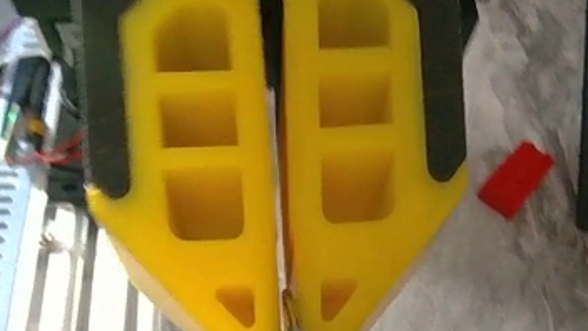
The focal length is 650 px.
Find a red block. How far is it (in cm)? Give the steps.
Location: (527, 164)
Endpoints: (500, 166), (533, 192)
Span in pixels = √((533 − 500)² + (192 − 166)²) = 42 px
Physical span ≈ 3.1 cm
Depth = focal length × physical span ÷ span in pixels = 650 × 3.1 ÷ 42 = 48.0 cm
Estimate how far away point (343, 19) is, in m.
0.099
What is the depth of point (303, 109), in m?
0.092
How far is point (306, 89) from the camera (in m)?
0.093
